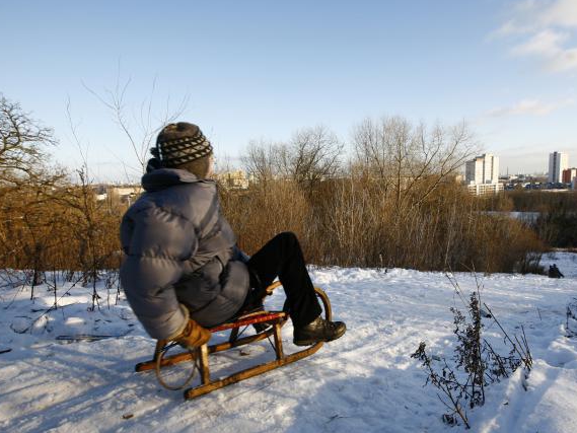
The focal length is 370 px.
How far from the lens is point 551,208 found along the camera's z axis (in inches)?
1302

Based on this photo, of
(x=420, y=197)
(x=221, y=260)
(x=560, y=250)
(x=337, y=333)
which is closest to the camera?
(x=221, y=260)

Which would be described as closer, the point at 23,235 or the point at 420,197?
the point at 23,235

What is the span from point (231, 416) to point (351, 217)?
915 cm

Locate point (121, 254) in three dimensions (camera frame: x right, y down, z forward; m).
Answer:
(-2.49, 0.56, 5.96)

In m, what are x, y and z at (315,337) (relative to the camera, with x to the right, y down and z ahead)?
(0.21, 0.88, 2.73)

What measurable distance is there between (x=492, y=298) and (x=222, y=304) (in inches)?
181

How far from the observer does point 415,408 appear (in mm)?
2264

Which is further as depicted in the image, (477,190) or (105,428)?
(477,190)

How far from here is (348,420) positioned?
2.17 metres

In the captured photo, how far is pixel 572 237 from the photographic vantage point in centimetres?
3038

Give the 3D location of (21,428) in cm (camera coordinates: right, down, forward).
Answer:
(-143, 115, 223)

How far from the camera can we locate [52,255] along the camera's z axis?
702 centimetres

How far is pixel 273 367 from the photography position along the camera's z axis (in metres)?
2.75

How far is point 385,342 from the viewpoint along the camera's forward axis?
3.40m

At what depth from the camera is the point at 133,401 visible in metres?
2.47

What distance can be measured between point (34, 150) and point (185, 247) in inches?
382

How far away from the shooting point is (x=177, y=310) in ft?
6.83

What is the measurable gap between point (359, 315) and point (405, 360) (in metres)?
1.31

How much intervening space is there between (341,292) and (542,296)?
3.12 metres

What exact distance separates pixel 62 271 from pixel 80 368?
146 inches

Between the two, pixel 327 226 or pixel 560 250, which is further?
pixel 560 250

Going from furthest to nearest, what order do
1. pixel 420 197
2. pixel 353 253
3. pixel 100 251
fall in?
pixel 420 197
pixel 353 253
pixel 100 251
